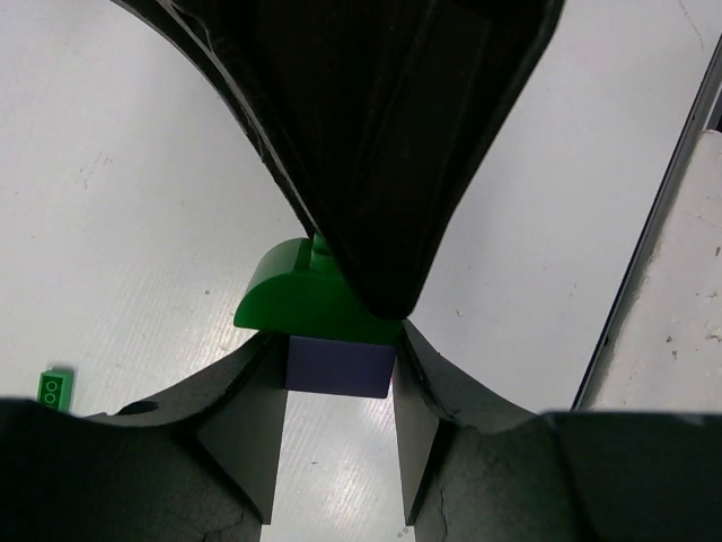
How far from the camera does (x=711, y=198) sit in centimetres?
33.7

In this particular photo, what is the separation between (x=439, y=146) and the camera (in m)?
0.095

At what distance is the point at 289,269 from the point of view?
0.398 ft

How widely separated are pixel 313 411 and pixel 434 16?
27.8cm

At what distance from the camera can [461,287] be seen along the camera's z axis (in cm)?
32.3

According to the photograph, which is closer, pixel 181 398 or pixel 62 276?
pixel 181 398

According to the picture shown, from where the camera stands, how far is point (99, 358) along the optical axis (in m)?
0.299

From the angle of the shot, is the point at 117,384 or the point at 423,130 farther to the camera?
the point at 117,384

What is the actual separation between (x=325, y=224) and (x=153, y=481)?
5.8cm

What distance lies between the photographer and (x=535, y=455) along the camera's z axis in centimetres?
4.2

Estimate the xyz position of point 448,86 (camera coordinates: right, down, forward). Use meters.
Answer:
(0.018, -0.038, 0.089)

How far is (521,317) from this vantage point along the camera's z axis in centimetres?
32.7

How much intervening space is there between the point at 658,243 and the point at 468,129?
0.317 m

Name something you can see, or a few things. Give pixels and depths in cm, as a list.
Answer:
- purple brick (339, 367): 13.2 cm

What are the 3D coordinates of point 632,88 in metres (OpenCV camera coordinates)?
(0.209, -0.142, 0.335)

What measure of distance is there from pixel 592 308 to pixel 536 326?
0.154 ft

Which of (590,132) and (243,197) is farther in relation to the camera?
(590,132)

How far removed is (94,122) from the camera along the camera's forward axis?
29.9cm
